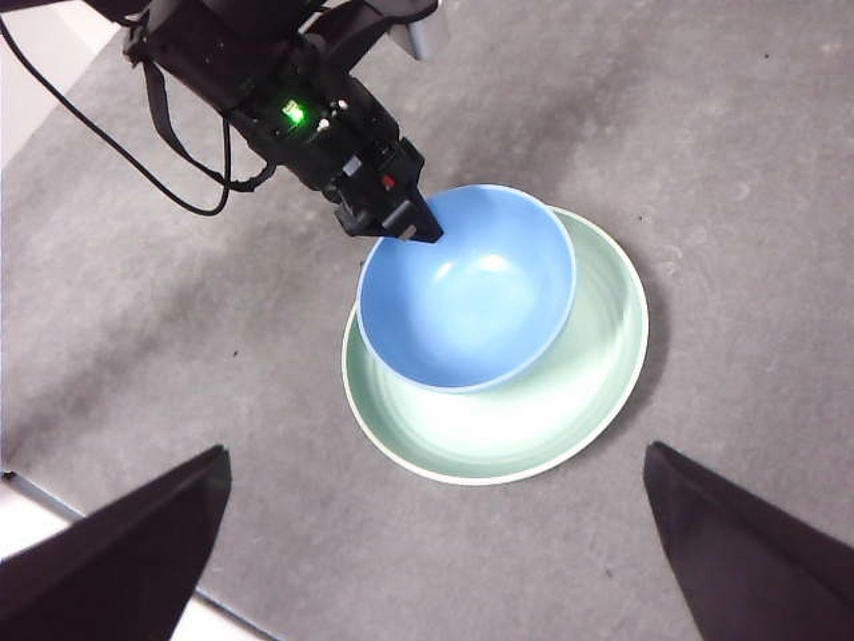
- Is the bowl seen at (467,286) within 40 centimetres of the gripper's fingertips in a straight line? Write 1 for yes and 0 for no.
- 1
- In terms of the image's left and right, which way does the bowl seen at (467,286) go to reach the plate seen at (601,367)?
- Right.
- Is it true that advancing the gripper 50 centimetres would make its fingertips overshoot the plate seen at (601,367)? Write 1 for yes and 0 for no.
- 1
